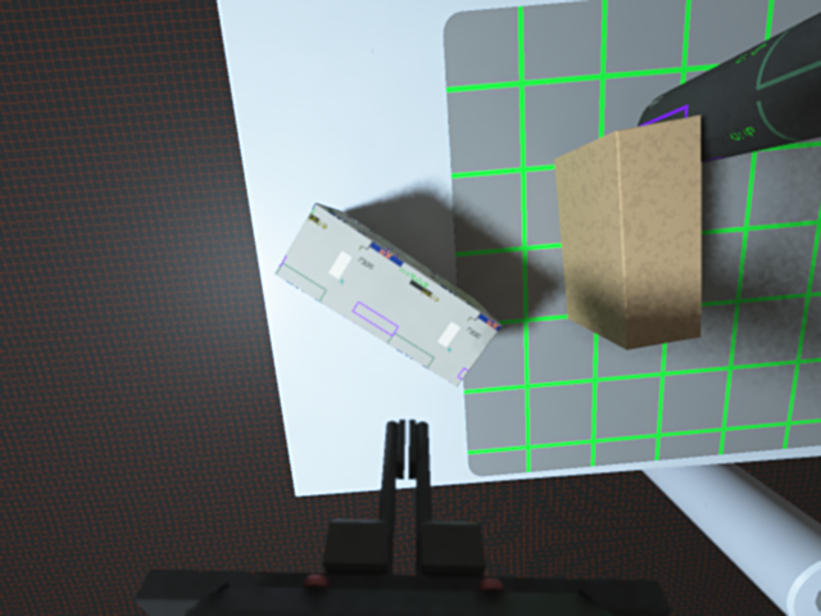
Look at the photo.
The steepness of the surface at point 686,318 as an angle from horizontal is 0 degrees.
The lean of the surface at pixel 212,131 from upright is 90 degrees.
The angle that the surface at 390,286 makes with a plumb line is 90 degrees.
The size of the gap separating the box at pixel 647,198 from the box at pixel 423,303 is 7.2 cm.
